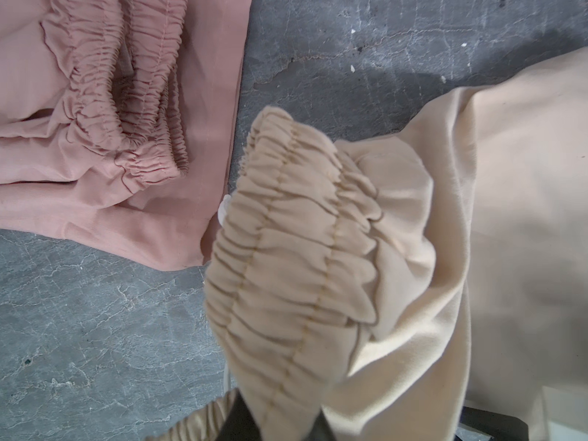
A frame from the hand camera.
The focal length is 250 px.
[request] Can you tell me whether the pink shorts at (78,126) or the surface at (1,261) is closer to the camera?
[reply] The pink shorts at (78,126) is nearer the lens.
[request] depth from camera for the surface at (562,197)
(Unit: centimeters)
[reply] It's roughly 20.8 cm from the lens.
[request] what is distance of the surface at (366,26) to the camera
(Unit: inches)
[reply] The camera is 7.3 in from the surface at (366,26).
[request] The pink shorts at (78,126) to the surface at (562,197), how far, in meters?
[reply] They're about 0.348 m apart.
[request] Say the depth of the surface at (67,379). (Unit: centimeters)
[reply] The camera is 22.2 cm from the surface at (67,379).
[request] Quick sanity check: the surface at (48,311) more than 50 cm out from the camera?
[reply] No
